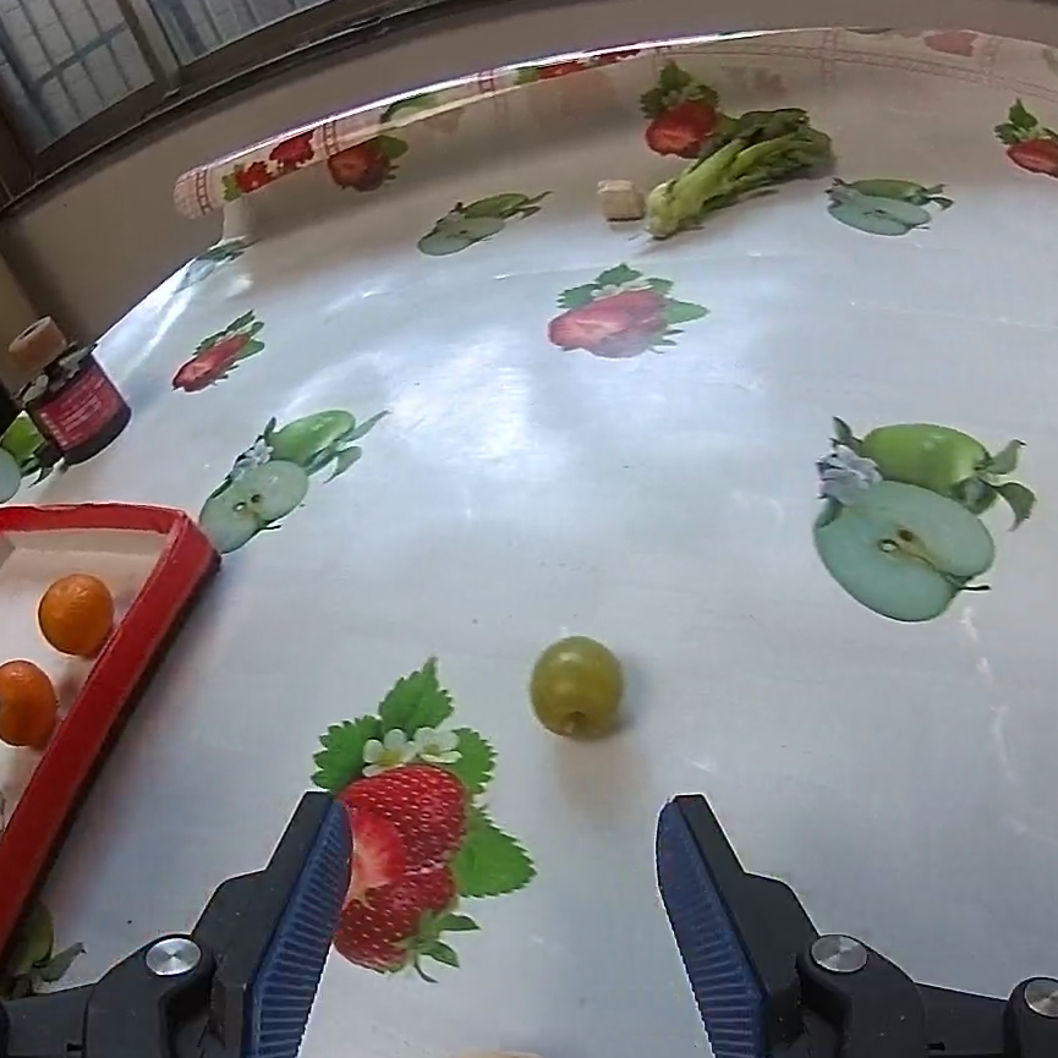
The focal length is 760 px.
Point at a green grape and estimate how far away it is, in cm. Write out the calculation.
Location: (575, 688)
Endpoints: (577, 636), (577, 740)
Apparent span = 740 - 636 = 104 px
Real span ≈ 2.7 cm
Distance from the camera = focal length * real span / apparent span = 760 * 2.7 / 104 = 19.7 cm
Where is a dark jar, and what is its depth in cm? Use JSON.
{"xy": [77, 406], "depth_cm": 39.8}
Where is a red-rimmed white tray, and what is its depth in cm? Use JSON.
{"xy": [126, 657], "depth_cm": 25.2}
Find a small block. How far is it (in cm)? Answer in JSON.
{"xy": [618, 201], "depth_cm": 38.9}
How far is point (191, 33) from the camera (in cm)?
124.3
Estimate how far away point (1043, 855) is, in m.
0.142
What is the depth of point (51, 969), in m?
0.202
